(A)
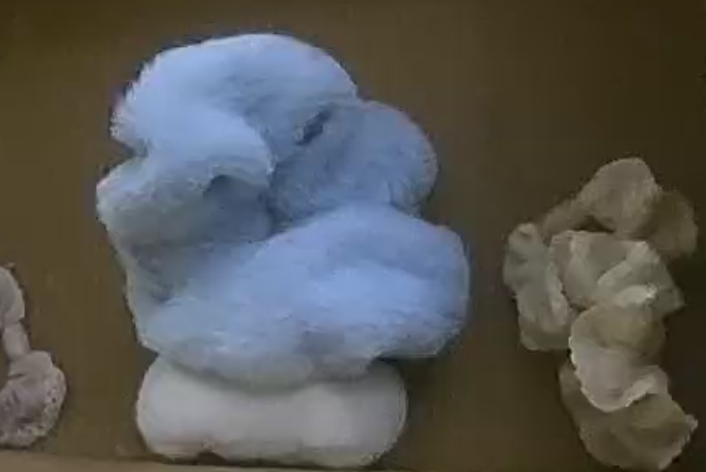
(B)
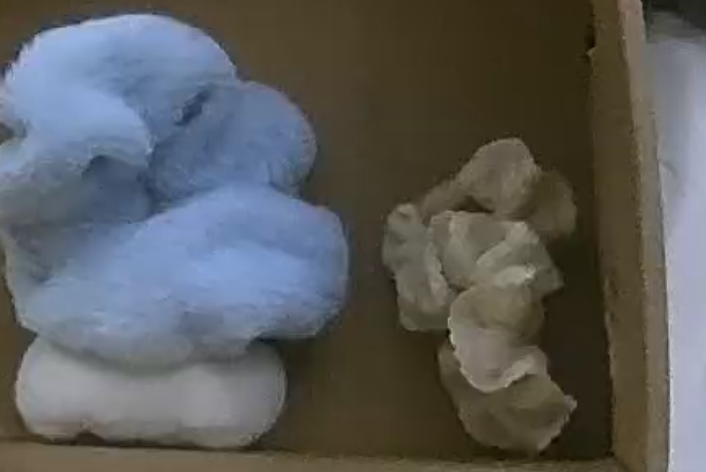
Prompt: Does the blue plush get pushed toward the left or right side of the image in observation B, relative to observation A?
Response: left

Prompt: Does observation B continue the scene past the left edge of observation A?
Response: no

